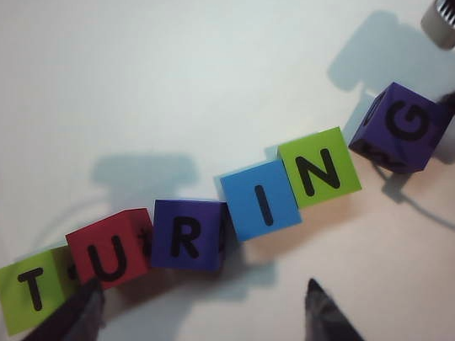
### Determine the left-right offset of the purple end block from the fingertips. No need to be exact.
Right 127 millimeters.

### What advance is still needed to bring the fingertips level with the purple end block? No need to be exact.
~190 millimeters.

